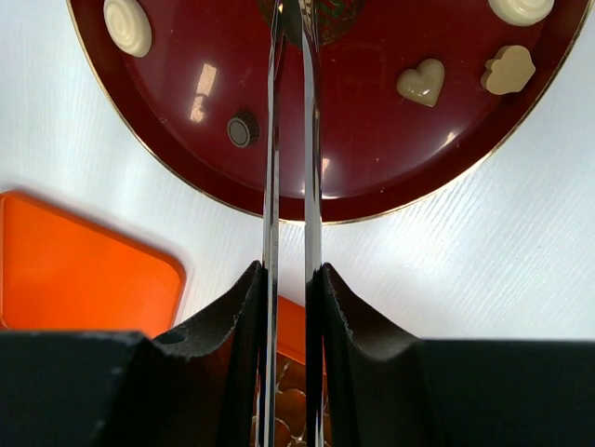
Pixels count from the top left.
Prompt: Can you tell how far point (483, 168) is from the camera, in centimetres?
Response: ~25.0 cm

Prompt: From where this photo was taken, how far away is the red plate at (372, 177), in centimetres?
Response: ~26.0 cm

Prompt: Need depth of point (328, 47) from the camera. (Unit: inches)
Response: ~9.2 in

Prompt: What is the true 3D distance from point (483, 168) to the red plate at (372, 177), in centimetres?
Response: ~7.6 cm

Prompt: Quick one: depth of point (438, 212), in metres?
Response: ~0.268 m

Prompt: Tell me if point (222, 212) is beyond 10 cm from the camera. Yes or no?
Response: Yes

